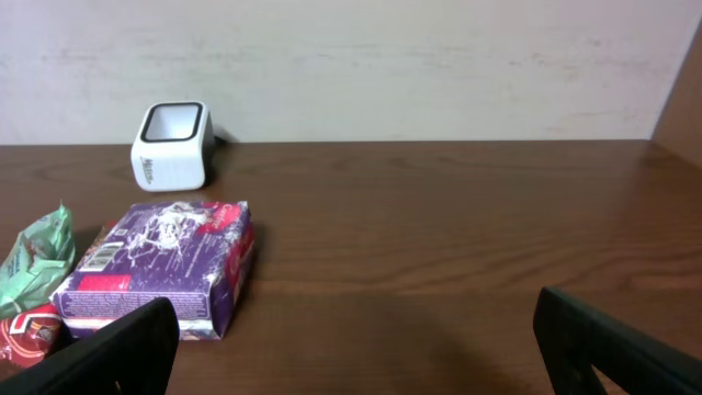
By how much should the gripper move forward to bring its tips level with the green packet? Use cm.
16.4 centimeters
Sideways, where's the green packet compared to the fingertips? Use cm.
25.7 centimeters left
